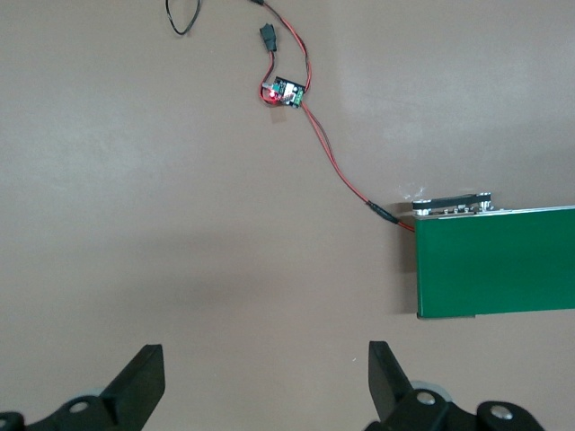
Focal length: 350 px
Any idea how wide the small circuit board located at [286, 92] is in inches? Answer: About 1.3 inches.
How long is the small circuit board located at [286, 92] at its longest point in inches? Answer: Somewhere around 2.5 inches.
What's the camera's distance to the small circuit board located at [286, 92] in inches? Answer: Estimated at 21.1 inches.
